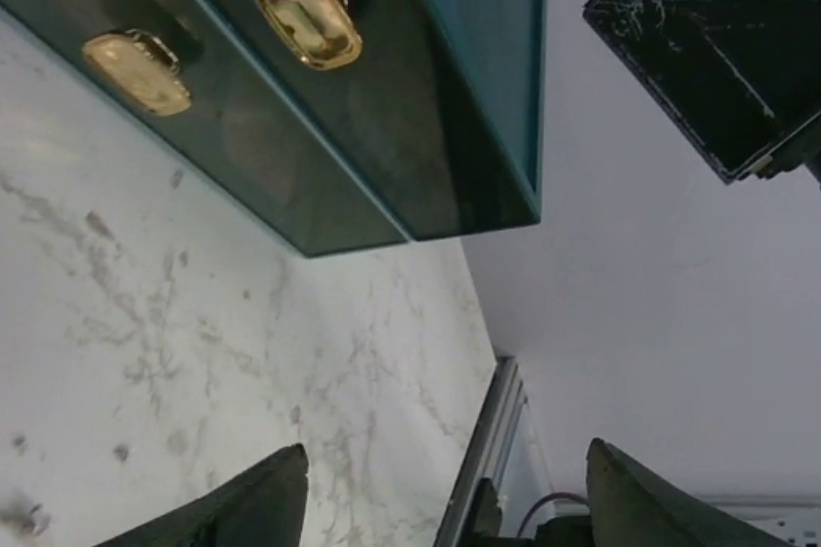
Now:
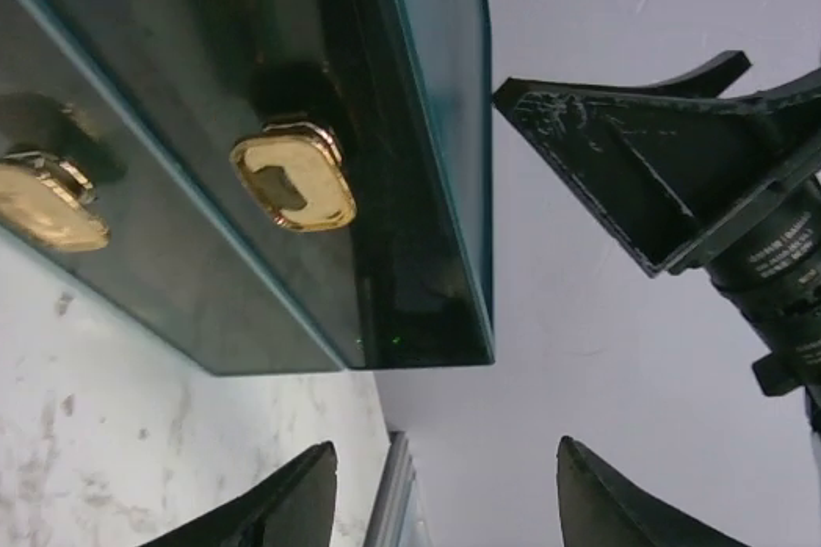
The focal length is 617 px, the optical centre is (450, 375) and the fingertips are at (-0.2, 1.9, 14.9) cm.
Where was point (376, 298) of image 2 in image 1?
[427, 164]
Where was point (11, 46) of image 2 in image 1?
out of view
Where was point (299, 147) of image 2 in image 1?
out of view
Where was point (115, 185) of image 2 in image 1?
[198, 64]
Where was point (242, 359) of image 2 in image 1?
[327, 240]
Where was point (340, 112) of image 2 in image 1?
out of view
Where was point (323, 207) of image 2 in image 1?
[335, 40]
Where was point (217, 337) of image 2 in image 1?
[308, 223]
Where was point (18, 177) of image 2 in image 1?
[121, 47]
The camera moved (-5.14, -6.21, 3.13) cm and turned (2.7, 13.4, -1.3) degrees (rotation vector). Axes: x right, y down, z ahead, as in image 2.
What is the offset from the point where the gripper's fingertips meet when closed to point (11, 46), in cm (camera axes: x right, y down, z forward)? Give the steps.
In image 1: out of view, so can't triangulate
Estimated depth ≈ 14.3 cm
Right of the camera = (x - centre x) · depth / focal length = (11 - 450) · 14.3 / 617 = -10.2 cm
Down from the camera = (y - centre y) · depth / focal length = (46 - 375) · 14.3 / 617 = -7.6 cm
From the fingertips = (right, down, depth) - fingertips = (-10.2, -7.6, 14.3) - (-0.2, 1.9, 14.9) = (-10.0, -9.5, -0.6) cm
If I closed now, would that point be between the fingertips? no
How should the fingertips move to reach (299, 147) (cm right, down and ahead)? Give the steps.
In image 1: out of view, so can't triangulate
Estimated depth ≈ 15.4 cm
Right of the camera = (x - centre x) · depth / focal length = (299 - 450) · 15.4 / 617 = -3.8 cm
Down from the camera = (y - centre y) · depth / focal length = (147 - 375) · 15.4 / 617 = -5.7 cm
From the fingertips = (right, down, depth) - fingertips = (-3.8, -5.7, 15.4) - (-0.2, 1.9, 14.9) = (-3.6, -7.6, 0.5) cm
If I closed now, would that point be between the fingertips? no
